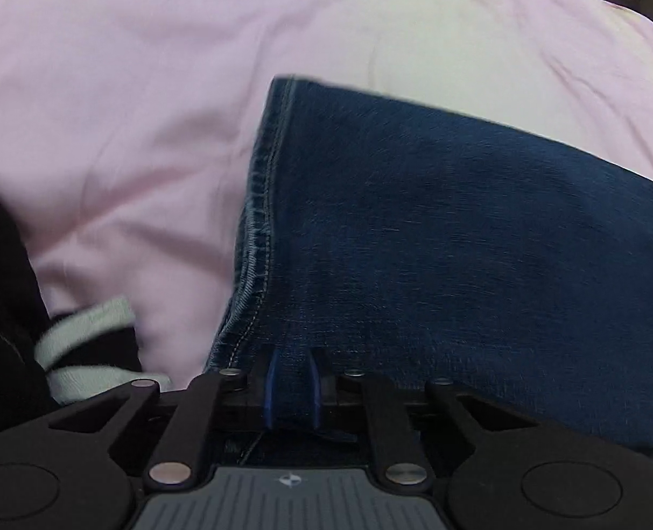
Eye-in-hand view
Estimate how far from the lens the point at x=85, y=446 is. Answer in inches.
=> 2.3
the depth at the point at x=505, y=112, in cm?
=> 29.5
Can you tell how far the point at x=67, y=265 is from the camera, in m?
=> 0.175
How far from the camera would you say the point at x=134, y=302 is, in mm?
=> 178
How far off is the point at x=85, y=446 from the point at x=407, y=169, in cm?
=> 17.8
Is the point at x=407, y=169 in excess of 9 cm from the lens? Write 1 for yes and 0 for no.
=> 1
